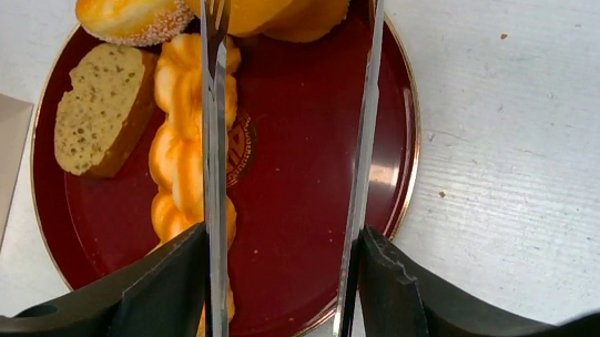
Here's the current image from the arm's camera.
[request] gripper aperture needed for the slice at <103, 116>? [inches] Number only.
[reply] 2.7
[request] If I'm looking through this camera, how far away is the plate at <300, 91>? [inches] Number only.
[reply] 12.4
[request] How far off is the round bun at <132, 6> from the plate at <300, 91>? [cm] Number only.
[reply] 13.0
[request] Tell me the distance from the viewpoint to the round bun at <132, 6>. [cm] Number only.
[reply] 29.8
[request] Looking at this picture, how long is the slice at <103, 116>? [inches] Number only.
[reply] 4.2
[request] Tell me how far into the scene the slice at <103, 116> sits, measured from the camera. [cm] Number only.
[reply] 33.2
